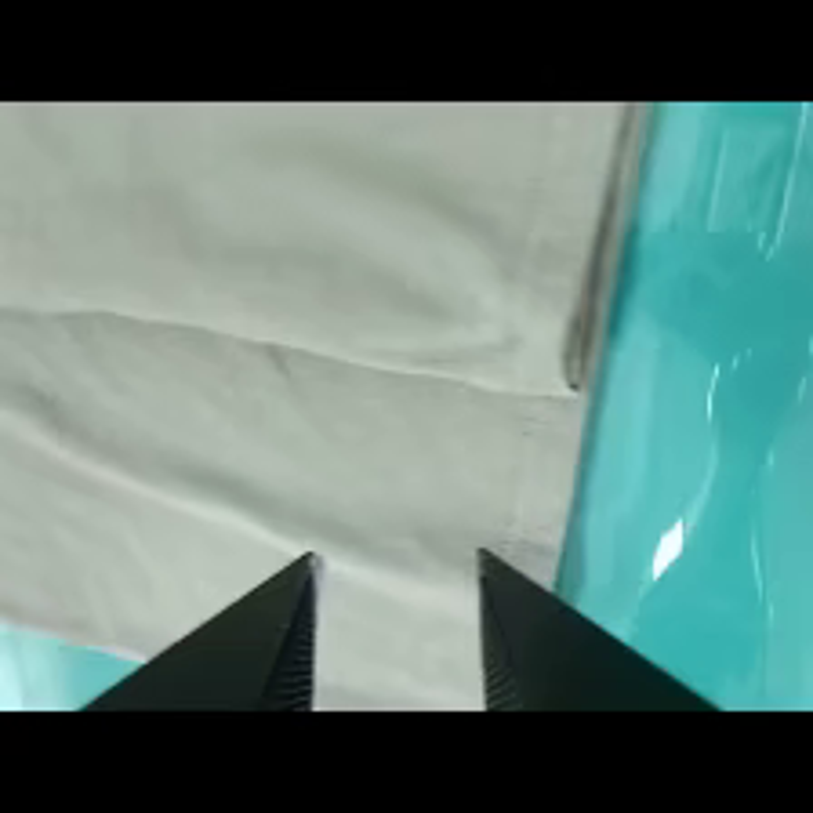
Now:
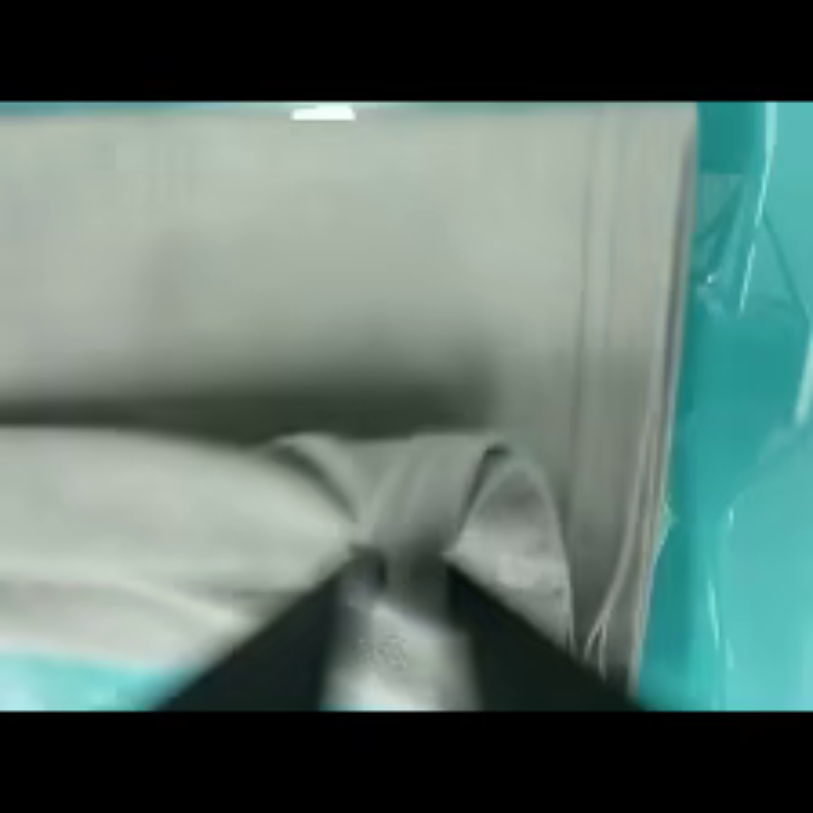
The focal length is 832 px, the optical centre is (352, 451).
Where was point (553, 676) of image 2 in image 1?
on the gripper
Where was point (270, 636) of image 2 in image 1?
on the gripper
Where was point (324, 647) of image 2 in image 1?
on the gripper
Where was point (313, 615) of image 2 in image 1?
on the gripper
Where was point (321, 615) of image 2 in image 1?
on the gripper
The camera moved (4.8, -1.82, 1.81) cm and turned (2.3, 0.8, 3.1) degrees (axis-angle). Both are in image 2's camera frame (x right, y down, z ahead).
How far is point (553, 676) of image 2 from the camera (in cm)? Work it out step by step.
Same point in image 1: it moves with the camera, so can't triangulate
Estimated depth ≈ 11.0 cm
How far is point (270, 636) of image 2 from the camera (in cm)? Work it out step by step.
Same point in image 1: it moves with the camera, so can't triangulate
Estimated depth ≈ 12.8 cm
